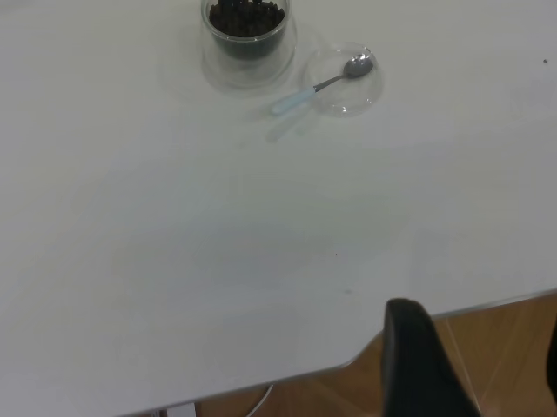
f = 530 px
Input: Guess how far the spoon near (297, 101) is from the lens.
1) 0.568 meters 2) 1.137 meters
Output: 1
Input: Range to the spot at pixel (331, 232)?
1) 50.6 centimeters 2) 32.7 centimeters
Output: 1
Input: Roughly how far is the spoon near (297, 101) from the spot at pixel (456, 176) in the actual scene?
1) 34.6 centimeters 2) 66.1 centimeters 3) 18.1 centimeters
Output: 3
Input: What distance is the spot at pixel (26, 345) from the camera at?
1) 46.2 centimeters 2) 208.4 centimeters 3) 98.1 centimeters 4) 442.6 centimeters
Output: 1
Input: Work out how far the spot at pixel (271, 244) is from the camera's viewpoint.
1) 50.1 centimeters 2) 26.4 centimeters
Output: 1
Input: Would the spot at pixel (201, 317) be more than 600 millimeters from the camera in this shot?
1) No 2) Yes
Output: 1
